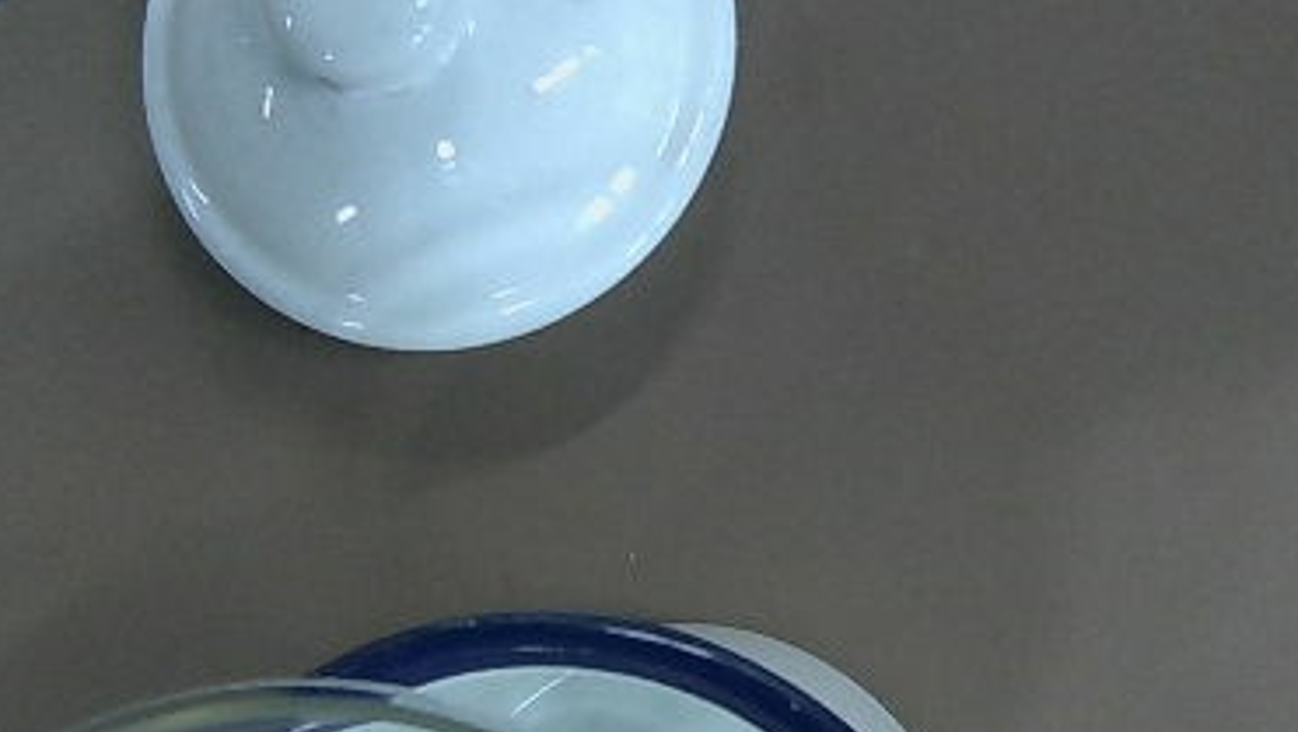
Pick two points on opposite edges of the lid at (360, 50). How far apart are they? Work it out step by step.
Actual span ≈ 10.5 cm
Edges: (145, 50), (732, 50)
Span in pixels = 732 − 145 = 587 px
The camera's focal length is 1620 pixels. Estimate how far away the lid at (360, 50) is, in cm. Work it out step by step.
Distance = focal length × actual span ÷ span in pixels = 1620 × 10.5 ÷ 587 = 29.0 cm
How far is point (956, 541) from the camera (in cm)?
27.9
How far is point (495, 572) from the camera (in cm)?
28.8
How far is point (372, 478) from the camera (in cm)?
29.2
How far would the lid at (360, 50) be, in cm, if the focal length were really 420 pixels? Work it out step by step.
Distance = focal length × actual span ÷ span in pixels = 420 × 10.5 ÷ 587 = 7.5 cm
